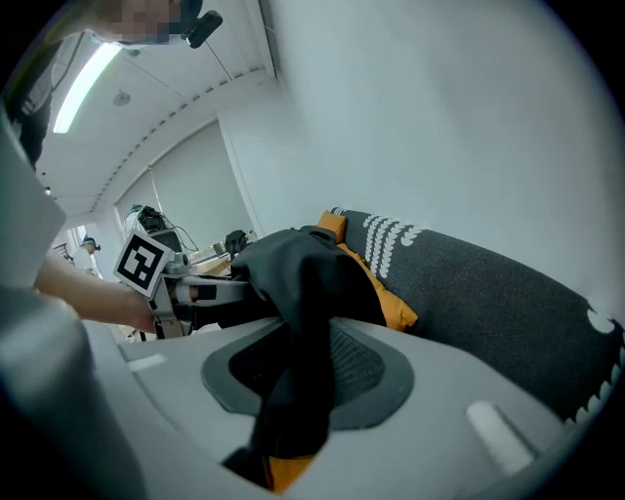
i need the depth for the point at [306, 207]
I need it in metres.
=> 1.929 m.
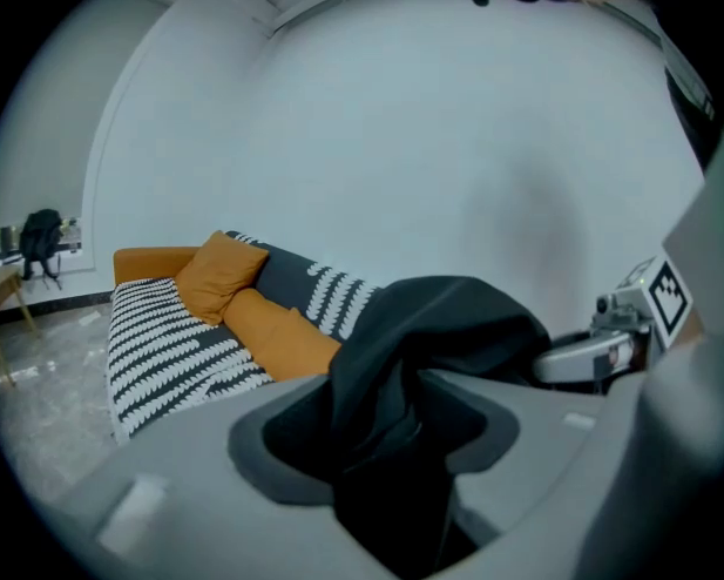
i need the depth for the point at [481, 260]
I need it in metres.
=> 0.401 m.
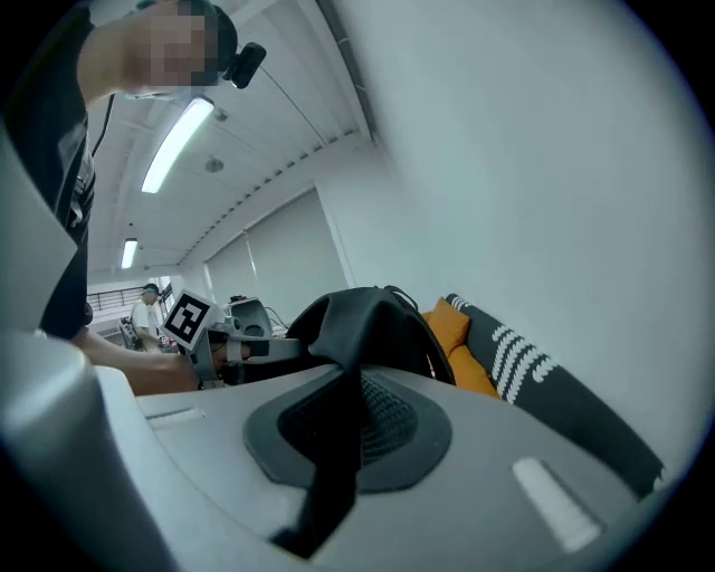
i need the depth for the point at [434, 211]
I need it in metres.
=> 1.045 m.
